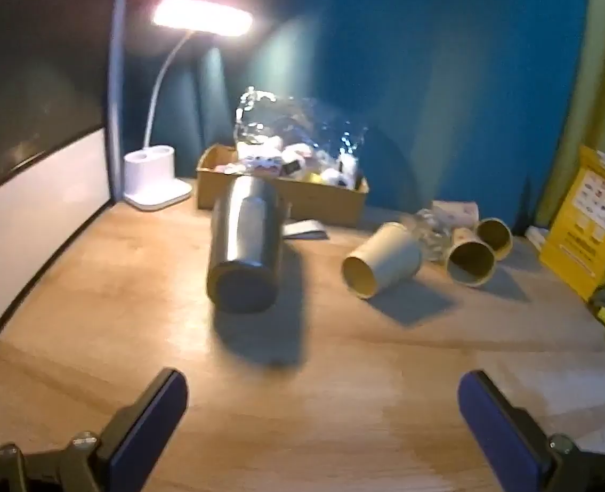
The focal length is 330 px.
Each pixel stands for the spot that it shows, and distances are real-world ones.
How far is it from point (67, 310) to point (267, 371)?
220mm

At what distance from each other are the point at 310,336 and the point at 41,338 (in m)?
0.274

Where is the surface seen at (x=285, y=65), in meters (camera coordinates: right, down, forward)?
(-0.030, -0.292, 0.471)

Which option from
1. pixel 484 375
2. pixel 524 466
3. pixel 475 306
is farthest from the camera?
pixel 475 306

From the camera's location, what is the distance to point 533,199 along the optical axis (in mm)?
601

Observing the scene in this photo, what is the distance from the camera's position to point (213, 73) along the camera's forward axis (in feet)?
1.480

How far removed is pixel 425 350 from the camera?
305mm

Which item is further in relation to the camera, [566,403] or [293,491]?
[566,403]

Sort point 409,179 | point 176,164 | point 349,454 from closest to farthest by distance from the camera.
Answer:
point 349,454
point 176,164
point 409,179

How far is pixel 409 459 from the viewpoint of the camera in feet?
0.657

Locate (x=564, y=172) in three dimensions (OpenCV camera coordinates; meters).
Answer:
(0.562, -0.181, 0.531)

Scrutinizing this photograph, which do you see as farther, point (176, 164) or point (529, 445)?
point (176, 164)

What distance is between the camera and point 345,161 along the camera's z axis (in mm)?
521

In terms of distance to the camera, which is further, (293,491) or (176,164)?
(176,164)

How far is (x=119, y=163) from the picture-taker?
0.458 meters

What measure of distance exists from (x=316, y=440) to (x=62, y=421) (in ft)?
0.669

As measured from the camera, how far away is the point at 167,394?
90 mm

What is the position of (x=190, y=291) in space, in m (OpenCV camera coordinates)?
(-0.118, 0.046, 0.328)

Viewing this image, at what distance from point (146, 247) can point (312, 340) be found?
0.789 ft

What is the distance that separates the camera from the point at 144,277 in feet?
1.096

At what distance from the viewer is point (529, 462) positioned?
0.169 ft

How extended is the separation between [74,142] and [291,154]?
1.024ft

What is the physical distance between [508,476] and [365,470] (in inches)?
6.56
